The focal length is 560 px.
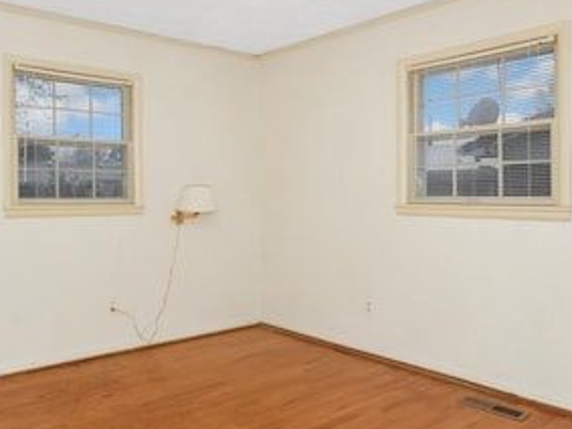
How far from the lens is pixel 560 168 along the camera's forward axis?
3.63 metres

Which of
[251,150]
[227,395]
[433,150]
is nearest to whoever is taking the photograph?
[227,395]

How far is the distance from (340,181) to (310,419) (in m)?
2.12

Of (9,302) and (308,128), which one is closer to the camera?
(9,302)

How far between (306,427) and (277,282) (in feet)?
7.44

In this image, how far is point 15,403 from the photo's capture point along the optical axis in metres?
3.25

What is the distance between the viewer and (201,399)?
3.51 m

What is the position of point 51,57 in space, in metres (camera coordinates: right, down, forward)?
(-1.77, -1.18, 3.94)

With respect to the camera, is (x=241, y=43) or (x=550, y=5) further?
(x=241, y=43)

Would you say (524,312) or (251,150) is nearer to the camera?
(524,312)

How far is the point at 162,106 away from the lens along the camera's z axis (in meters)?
4.67

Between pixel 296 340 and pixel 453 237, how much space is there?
1687 mm

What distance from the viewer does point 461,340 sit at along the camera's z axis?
4073mm

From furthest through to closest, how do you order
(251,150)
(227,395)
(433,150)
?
(251,150) > (433,150) > (227,395)

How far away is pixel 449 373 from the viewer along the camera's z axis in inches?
163

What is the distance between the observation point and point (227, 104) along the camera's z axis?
5.20 m

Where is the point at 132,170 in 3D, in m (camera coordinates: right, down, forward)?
(-1.30, -0.37, 4.50)

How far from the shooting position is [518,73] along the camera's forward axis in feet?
12.7

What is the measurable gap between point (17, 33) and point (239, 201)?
96.3 inches

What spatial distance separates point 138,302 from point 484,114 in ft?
9.71

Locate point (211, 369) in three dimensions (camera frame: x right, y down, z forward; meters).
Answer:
(-0.58, 1.15, 4.12)

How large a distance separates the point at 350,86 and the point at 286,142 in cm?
85

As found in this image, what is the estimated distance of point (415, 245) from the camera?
4.32 metres
